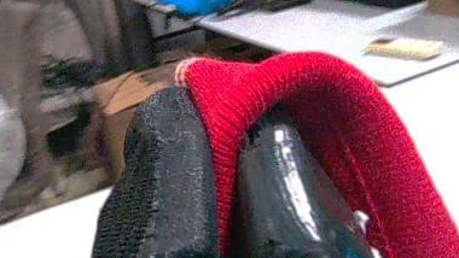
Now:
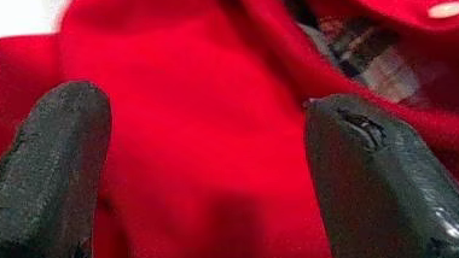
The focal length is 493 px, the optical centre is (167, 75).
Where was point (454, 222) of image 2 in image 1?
on the gripper
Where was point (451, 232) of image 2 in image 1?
on the gripper
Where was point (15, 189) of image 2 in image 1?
on the gripper
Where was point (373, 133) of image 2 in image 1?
on the gripper
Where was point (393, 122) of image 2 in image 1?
on the gripper
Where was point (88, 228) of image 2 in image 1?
on the gripper
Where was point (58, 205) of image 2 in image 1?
on the gripper
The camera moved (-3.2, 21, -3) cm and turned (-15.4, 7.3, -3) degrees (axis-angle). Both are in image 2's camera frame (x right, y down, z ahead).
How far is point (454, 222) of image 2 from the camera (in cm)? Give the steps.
Match in image 1: it moves with the camera, so can't triangulate
Depth by eye ≈ 6.1 cm
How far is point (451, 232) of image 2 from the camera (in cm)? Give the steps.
Match in image 1: it moves with the camera, so can't triangulate
Depth by eye ≈ 6.0 cm
